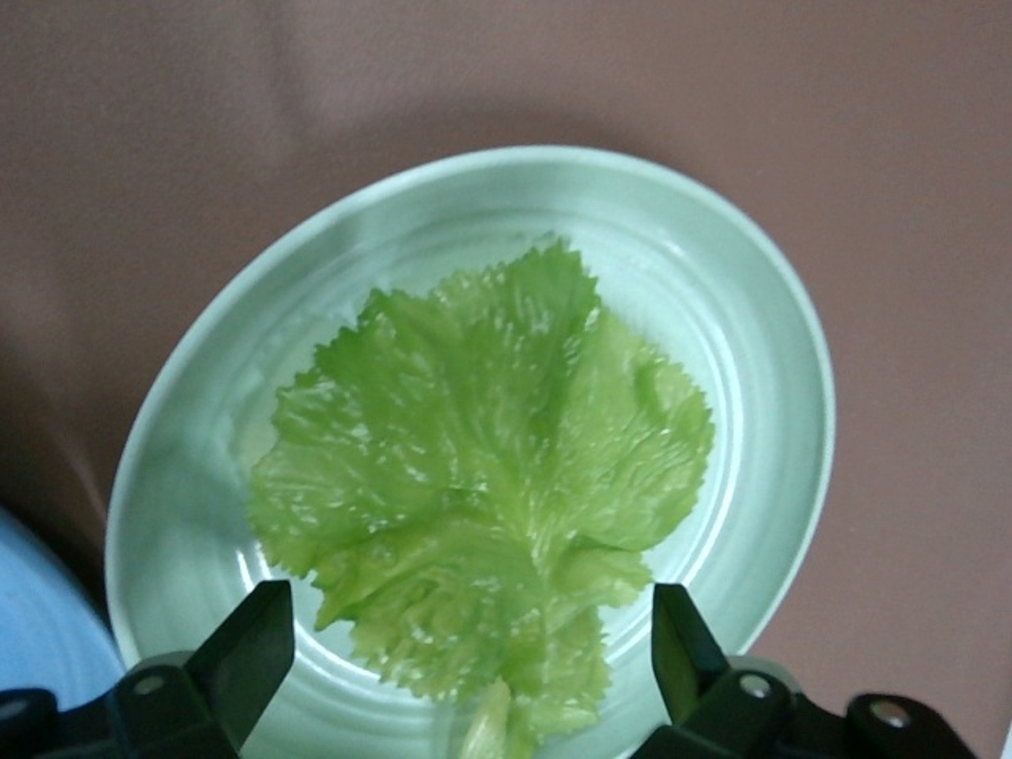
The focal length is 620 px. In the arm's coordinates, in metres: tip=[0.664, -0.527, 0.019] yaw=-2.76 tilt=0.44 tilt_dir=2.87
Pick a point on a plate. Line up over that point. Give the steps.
Plate: pixel (766, 315)
Spot straight below the gripper: (472, 618)
Offset right in the picture ≈ 0.088 m
Offset up in the picture ≈ 0.075 m
Picture right, in the arm's axes = (cos(yaw), sin(yaw)) = (cos(-2.76), sin(-2.76)) = (-0.928, -0.372)
Picture up, in the arm's axes = (-sin(yaw), cos(yaw)) = (0.372, -0.928)
Move = offset right × picture right + offset up × picture up = 0.088 × (-0.928, -0.372) + 0.075 × (0.372, -0.928) = (-0.054, -0.102) m
Target = tip + move = (0.664, -0.527) + (-0.054, -0.102) = (0.610, -0.629) m
Distance to move = √((-0.054)² + (-0.102)²) = 0.115 m
Lined up already (within 0.02 m)? 0.115 ≥ 0.02, so no
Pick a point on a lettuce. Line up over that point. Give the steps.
Lettuce: pixel (489, 459)
Spot straight below the gripper: (472, 618)
Offset right in the picture ≈ 0.006 m
Offset up in the picture ≈ 0.047 m
Picture right, in the arm's axes = (cos(yaw), sin(yaw)) = (cos(-2.76), sin(-2.76)) = (-0.928, -0.372)
Picture up, in the arm's axes = (-sin(yaw), cos(yaw)) = (0.372, -0.928)
Move = offset right × picture right + offset up × picture up = 0.006 × (-0.928, -0.372) + 0.047 × (0.372, -0.928) = (0.012, -0.046) m
Target = tip + move = (0.664, -0.527) + (0.012, -0.046) = (0.676, -0.573) m
Distance to move = √(0.012² + (-0.046)²) = 0.048 m
Lined up already (within 0.02 m)? 0.048 ≥ 0.02, so no
